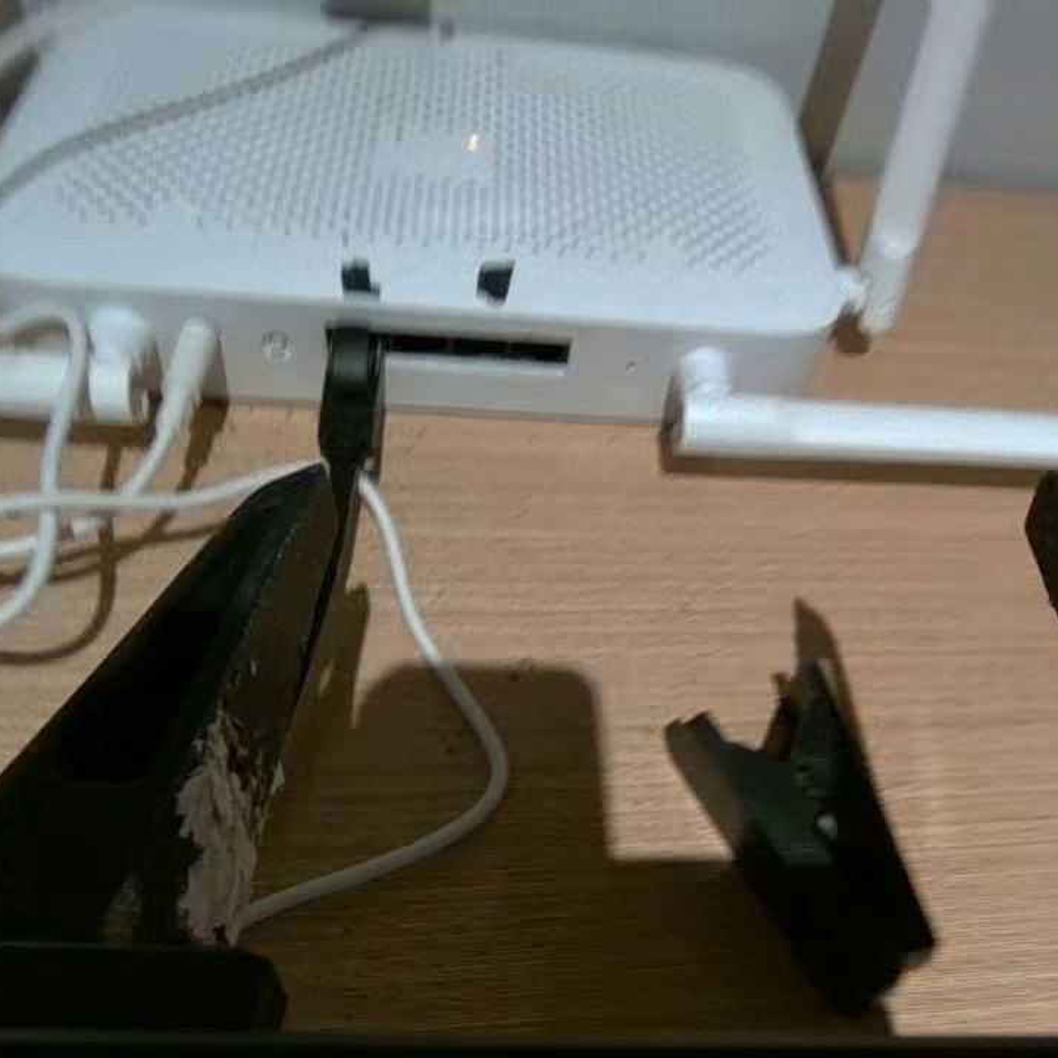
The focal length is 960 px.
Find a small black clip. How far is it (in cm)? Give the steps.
Position in the image: (800, 839)
Edge pixels: (766, 733), (895, 983)
Apparent span = √((895 − 766)² + (983 − 733)²) = 281 px
Physical span ≈ 5.2 cm
Depth = focal length × physical span ÷ apparent span = 960 × 5.2 ÷ 281 = 17.8 cm
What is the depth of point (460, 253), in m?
0.218
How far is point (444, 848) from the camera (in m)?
0.176
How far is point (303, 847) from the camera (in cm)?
17.1
